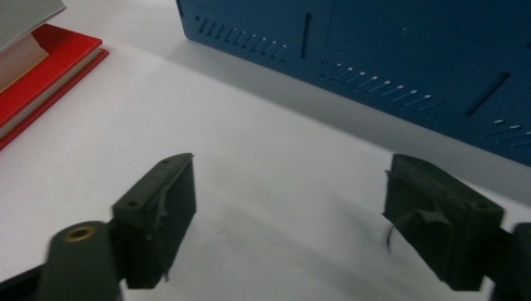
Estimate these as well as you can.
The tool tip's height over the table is 0.6 inches.
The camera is 4.5 inches above the table.
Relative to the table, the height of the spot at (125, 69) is 0.0 inches.
